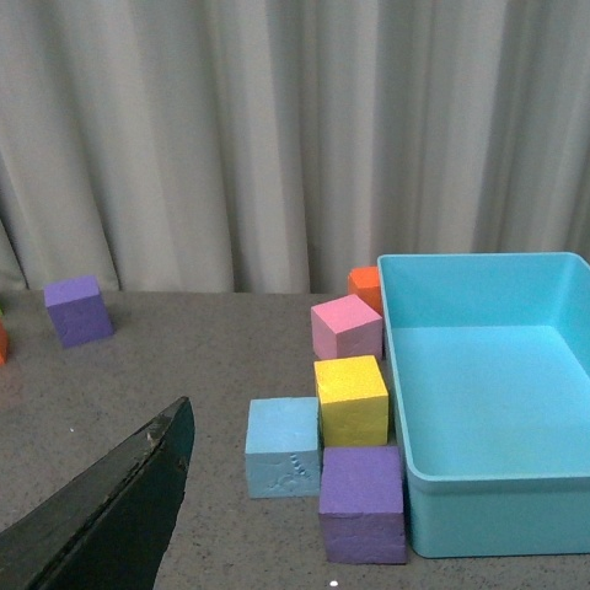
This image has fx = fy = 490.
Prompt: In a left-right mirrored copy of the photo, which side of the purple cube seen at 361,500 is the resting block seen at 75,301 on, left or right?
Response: right

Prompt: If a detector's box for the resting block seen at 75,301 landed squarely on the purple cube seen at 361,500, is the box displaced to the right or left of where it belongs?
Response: right

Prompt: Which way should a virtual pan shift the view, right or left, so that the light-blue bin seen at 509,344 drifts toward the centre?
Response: right

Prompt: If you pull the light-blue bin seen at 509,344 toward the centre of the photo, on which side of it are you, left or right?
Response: left

